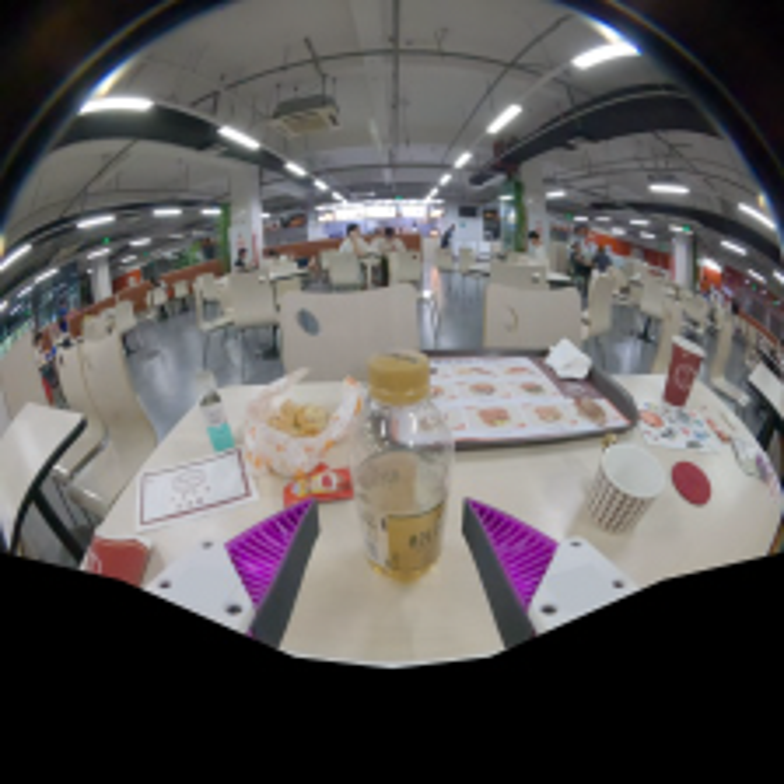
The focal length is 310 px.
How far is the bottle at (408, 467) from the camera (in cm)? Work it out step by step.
True size: about 4.6 cm
Edge pixels: (363, 462), (450, 473)
Size in pixels = sqrt((450 - 363)^2 + (473 - 462)^2) = 88 px
Depth = focal length * true size / size in pixels = 310 * 4.6 / 88 = 16.2 cm
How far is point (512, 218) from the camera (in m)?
5.509
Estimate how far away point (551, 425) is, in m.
0.384
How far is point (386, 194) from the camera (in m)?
6.355
